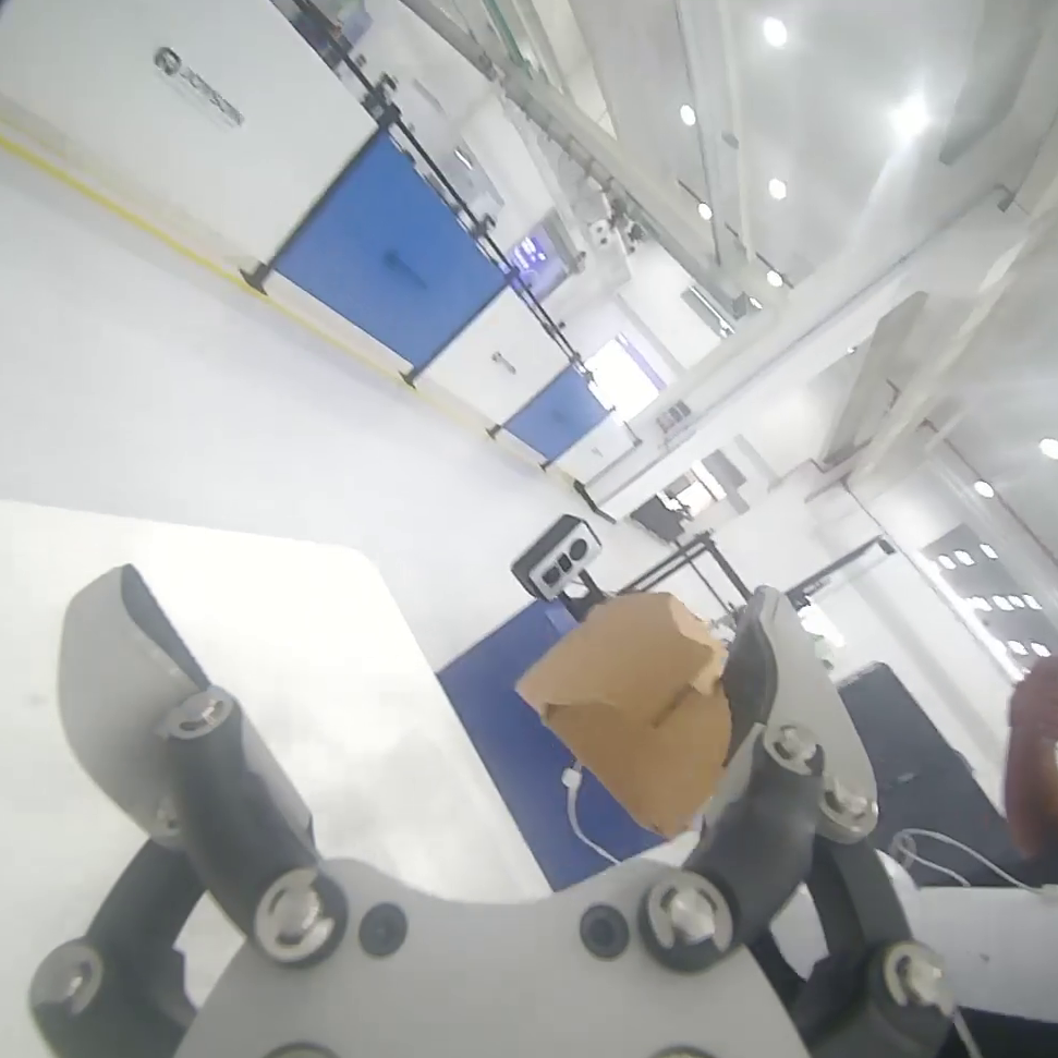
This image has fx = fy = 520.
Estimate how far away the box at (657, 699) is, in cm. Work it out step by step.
Real size ≈ 7.9 cm
Endpoints: (587, 769), (717, 641)
Size in the image = √((717 − 587)² + (769 − 641)²) = 182 px
Distance from the camera = focal length × real size ÷ size in the image = 520 × 7.9 ÷ 182 = 22.6 cm
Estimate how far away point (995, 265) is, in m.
3.855
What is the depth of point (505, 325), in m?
4.102
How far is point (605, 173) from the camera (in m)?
5.592
